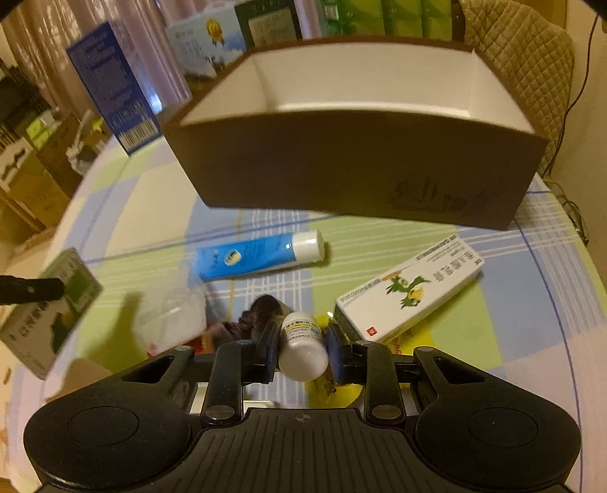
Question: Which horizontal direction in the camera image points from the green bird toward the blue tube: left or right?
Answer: left

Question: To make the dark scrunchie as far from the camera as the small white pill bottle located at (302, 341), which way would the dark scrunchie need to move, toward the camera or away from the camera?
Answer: toward the camera

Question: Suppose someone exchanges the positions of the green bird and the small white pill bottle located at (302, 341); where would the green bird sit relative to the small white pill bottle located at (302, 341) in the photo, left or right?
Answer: left

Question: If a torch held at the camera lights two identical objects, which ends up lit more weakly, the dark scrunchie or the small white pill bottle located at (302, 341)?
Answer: the dark scrunchie

